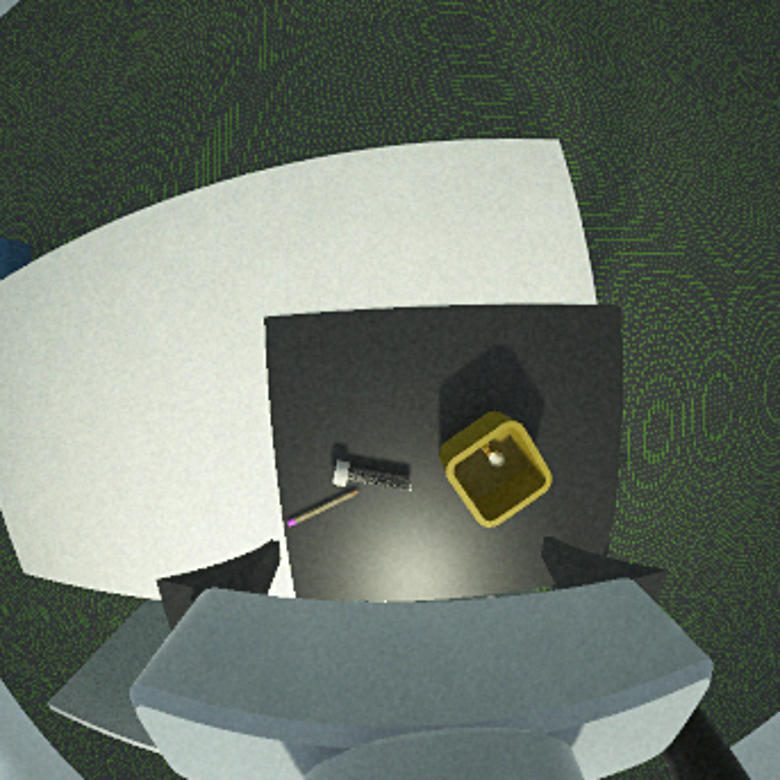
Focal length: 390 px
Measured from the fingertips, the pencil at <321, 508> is 358 mm away.
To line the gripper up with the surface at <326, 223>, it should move 90 mm left and 241 mm up.
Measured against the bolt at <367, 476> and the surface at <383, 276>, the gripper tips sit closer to the bolt at <367, 476>.
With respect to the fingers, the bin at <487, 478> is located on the right.
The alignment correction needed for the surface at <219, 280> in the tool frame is 233 mm left and 175 mm up.
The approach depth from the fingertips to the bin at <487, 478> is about 325 mm.
